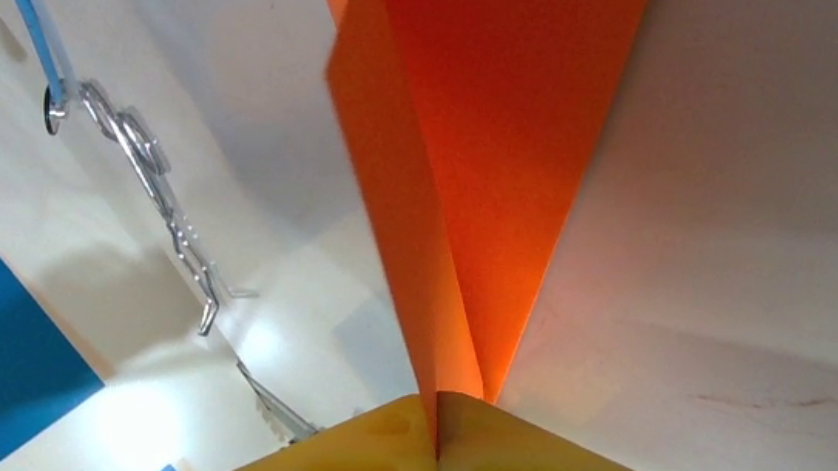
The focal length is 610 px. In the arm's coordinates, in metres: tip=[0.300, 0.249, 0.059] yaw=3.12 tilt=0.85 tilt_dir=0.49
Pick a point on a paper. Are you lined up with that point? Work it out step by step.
Paper: pixel (494, 99)
Where the gripper would land if lowered straight down: (612, 253)
Offset right in the picture ≈ -0.027 m
Offset up in the picture ≈ 0.026 m
Picture right, in the arm's axes = (cos(yaw), sin(yaw)) = (cos(3.12), sin(3.12)) = (-1.000, 0.022)
Picture up, in the arm's axes = (-sin(yaw), cos(yaw)) = (-0.022, -1.000)
Move = offset right · picture right + offset up · picture up = -0.027 · (-1.000, 0.022) + 0.026 · (-0.022, -1.000) = (0.026, -0.027) m
Goal = tip + move = (0.300, 0.249) + (0.026, -0.027) = (0.326, 0.222) m
Distance to move = √(0.026² + (-0.027)²) = 0.037 m
Lined up (within 0.02 m)? 0.037 ≥ 0.02, so no
